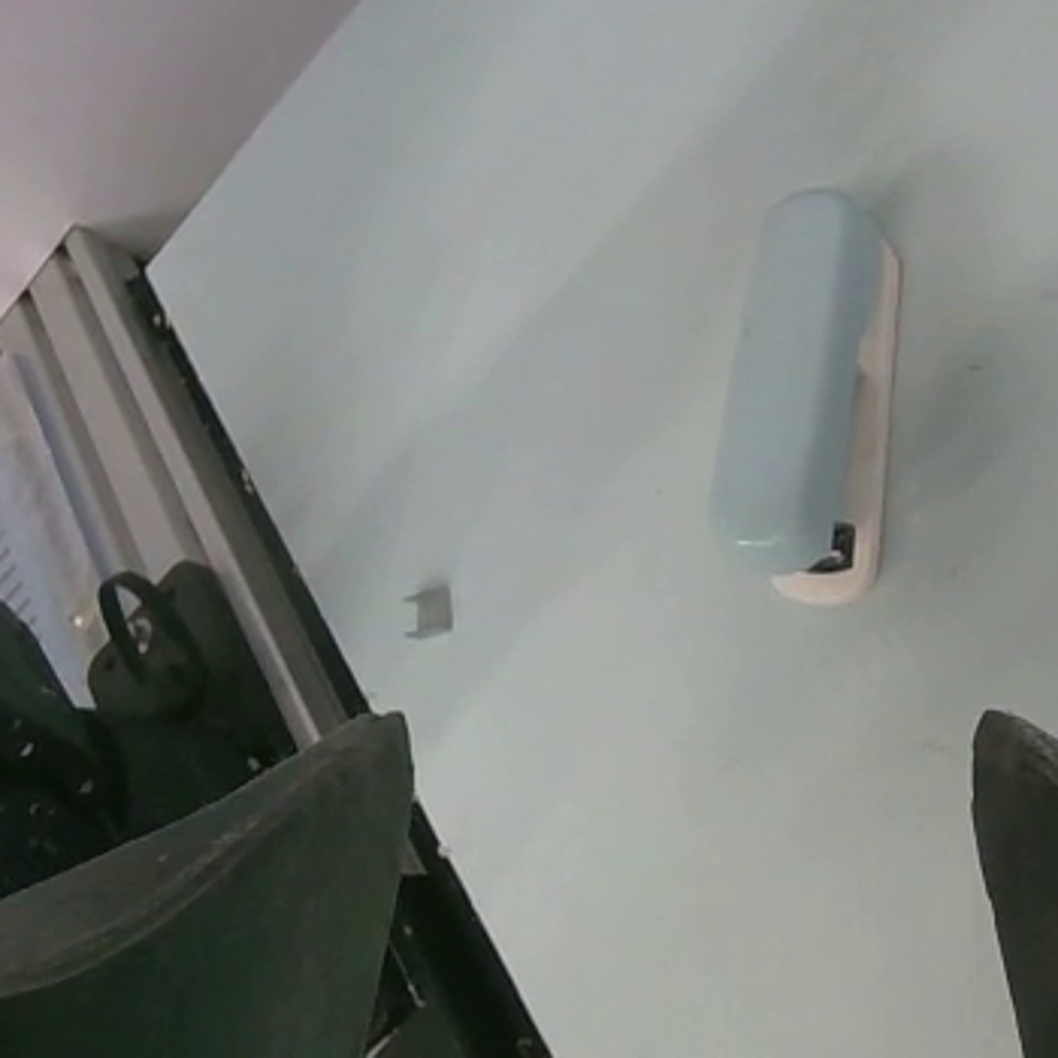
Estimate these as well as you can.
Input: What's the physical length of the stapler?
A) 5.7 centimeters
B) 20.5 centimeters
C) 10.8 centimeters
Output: C
